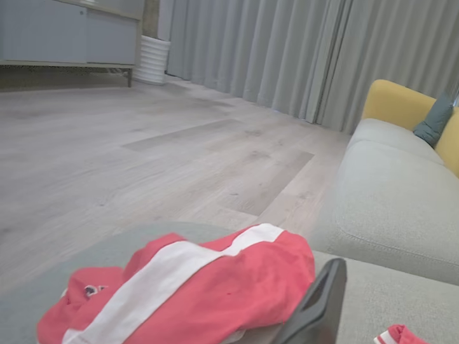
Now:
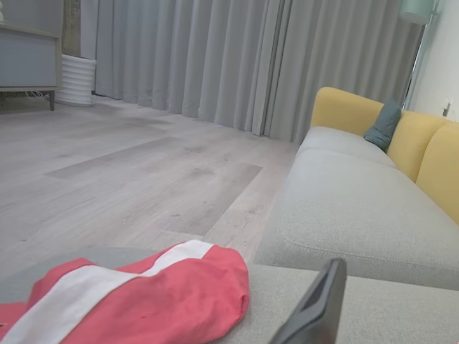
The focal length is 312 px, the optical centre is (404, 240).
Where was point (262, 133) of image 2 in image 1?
[315, 121]
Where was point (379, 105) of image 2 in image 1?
[431, 101]
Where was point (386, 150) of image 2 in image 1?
[434, 146]
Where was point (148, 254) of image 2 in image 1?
[223, 232]
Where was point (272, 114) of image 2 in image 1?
[326, 103]
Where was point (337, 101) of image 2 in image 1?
[390, 94]
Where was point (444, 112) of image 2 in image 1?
out of view
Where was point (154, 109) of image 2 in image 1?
[218, 91]
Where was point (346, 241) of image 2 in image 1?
[397, 236]
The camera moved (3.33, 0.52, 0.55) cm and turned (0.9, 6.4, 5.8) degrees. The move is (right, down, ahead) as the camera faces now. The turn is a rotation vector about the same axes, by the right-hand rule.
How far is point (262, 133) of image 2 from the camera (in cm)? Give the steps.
In image 1: (315, 121)
Lens distortion: small
Without the rotation = (315, 121) rotated by (-0.9, -6.4, -5.8) degrees = (265, 133)
Parallax in x = 265 - 262 = 3 px, too small to triangulate
Depth by eye ~ 335.9 cm
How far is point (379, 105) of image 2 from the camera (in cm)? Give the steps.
In image 1: (431, 101)
Lens distortion: small
Without the rotation = (431, 101) rotated by (-0.9, -6.4, -5.8) degrees = (382, 107)
Parallax in x = 382 - 379 = 3 px, too small to triangulate
Depth by eye ~ 265.5 cm
